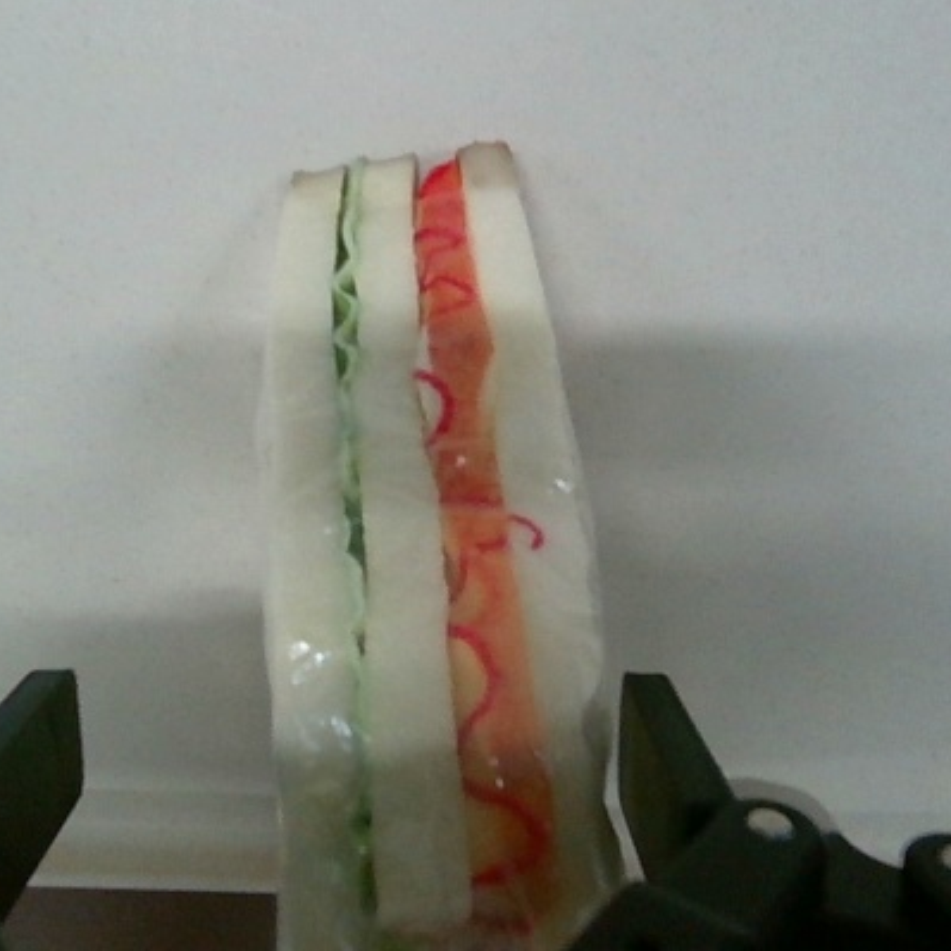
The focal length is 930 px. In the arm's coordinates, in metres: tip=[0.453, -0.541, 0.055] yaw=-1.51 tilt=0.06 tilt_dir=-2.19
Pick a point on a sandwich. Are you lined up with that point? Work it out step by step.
Sandwich: at (420, 523)
Spot straight below the gripper: (357, 687)
Error right in the picture ≈ 0.011 m
Error up in the picture ≈ 0.035 m
Picture right, in the arm's axes = (cos(yaw), sin(yaw)) = (cos(-1.51), sin(-1.51)) = (0.061, -0.998)
Picture up, in the arm's axes = (-sin(yaw), cos(yaw)) = (0.998, 0.061)
Move = error right × picture right + error up × picture up = 0.011 × (0.061, -0.998) + 0.035 × (0.998, 0.061) = (0.036, -0.009) m
Goal = tip + move = (0.453, -0.541) + (0.036, -0.009) = (0.489, -0.550) m
Distance to move = √(0.036² + (-0.009)²) = 0.037 m
Lined up (within 0.02 m)? 0.037 ≥ 0.02, so no
